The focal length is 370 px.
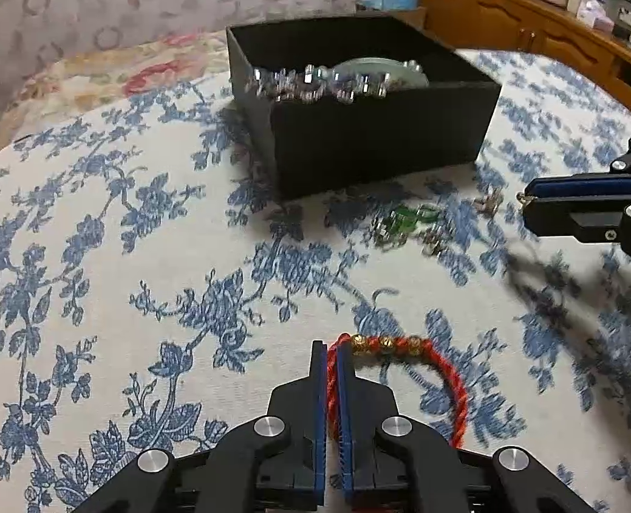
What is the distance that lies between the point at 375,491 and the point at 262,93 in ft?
0.467

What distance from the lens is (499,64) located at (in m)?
0.333

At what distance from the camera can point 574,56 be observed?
99.0 cm

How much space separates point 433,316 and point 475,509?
9.1cm

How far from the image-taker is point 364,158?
18.2 centimetres

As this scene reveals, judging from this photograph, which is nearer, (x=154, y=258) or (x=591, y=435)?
(x=591, y=435)

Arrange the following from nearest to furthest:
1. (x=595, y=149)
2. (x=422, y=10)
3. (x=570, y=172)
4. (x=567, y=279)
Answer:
(x=567, y=279) → (x=570, y=172) → (x=595, y=149) → (x=422, y=10)

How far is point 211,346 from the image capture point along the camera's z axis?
5.46 inches

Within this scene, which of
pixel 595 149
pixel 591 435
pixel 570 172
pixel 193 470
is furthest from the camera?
pixel 595 149

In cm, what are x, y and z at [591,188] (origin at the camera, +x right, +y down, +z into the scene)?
(12.0, -3.1, 12.9)

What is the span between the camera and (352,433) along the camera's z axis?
8.1 cm

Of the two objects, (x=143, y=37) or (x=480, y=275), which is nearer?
(x=480, y=275)

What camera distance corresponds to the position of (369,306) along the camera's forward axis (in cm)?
15.1

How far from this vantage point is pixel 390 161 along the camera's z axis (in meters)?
0.190

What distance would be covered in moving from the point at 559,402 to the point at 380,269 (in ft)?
0.323

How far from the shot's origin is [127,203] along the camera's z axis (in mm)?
188

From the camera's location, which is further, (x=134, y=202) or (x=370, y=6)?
(x=370, y=6)

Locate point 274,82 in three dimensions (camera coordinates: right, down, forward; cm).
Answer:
(-1.7, -7.1, 14.1)

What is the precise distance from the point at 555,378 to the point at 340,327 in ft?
0.313

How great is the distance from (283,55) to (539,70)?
0.318m

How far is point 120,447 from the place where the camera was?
11.1 cm

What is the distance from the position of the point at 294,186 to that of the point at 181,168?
0.076m

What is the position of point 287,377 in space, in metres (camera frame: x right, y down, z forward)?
(-0.010, 0.044, 0.131)
